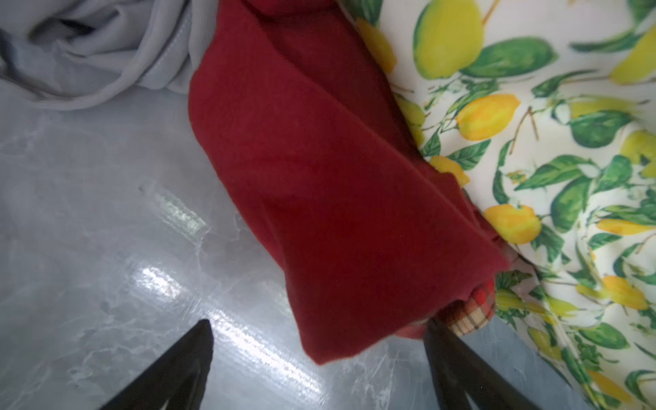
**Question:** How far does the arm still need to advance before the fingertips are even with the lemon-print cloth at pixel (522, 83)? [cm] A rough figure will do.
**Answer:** 3 centimetres

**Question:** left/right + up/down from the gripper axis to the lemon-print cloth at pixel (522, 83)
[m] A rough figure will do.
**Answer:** right by 0.08 metres; up by 0.09 metres

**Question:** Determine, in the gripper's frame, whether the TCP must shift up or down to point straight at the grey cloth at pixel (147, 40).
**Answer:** up

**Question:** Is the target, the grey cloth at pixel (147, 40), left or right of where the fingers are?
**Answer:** left

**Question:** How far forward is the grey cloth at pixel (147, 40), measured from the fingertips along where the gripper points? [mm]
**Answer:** 56 millimetres

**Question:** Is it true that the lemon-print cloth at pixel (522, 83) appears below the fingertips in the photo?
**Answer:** no

